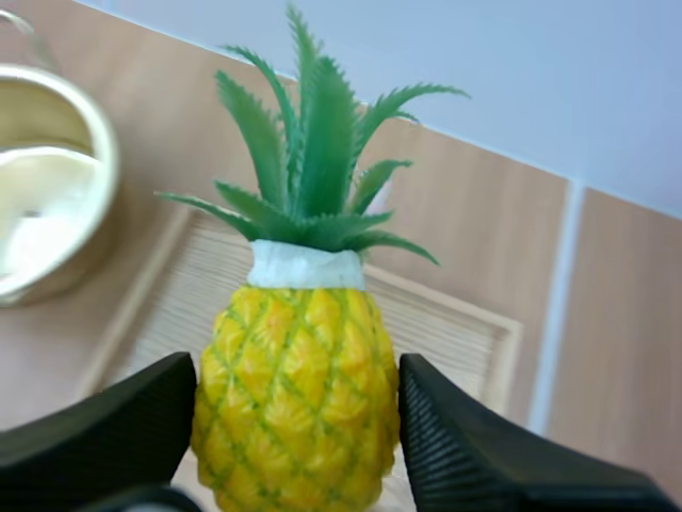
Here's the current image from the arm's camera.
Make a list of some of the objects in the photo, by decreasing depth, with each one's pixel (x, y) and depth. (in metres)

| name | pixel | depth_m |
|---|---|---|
| metal pot | [53, 137] | 0.300 |
| wooden tray | [193, 272] | 0.292 |

